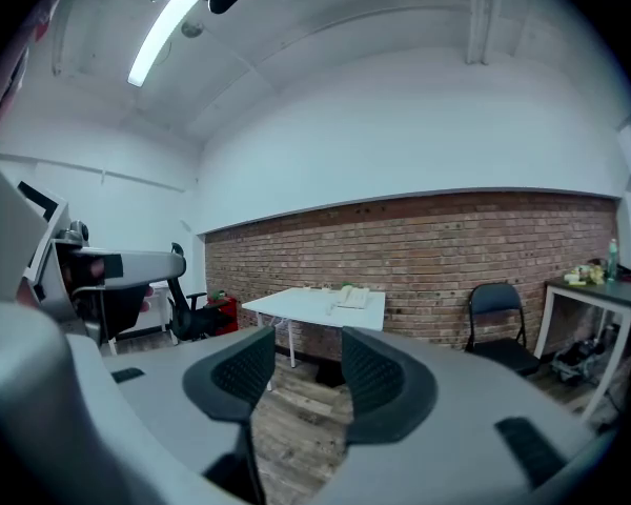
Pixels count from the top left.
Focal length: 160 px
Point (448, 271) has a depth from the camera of 0.912 m.
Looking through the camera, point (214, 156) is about 1.934 m away.
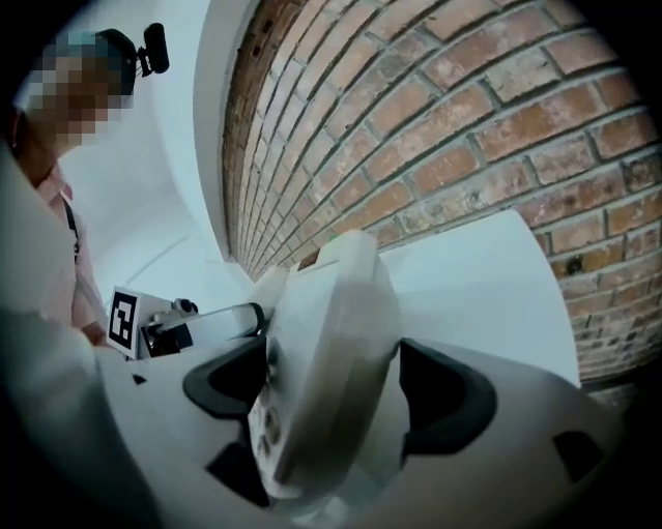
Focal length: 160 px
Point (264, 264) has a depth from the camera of 1.094 m.
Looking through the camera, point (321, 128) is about 0.255 m away.
